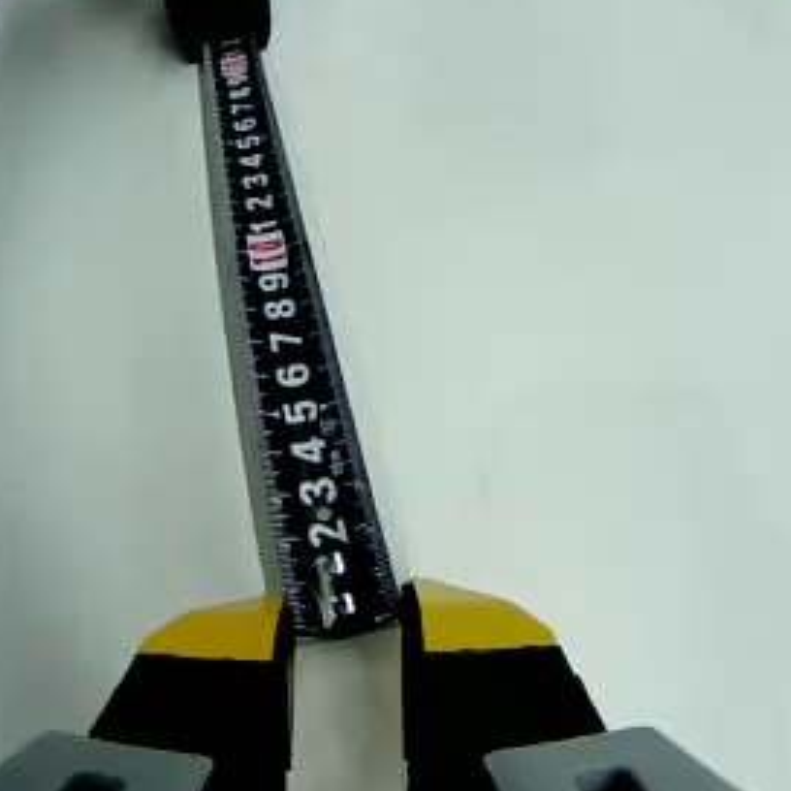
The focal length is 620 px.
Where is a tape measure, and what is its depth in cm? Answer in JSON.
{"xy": [300, 446], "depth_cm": 14.2}
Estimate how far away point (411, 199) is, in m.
0.196
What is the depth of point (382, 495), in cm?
14.3
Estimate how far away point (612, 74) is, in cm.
23.4
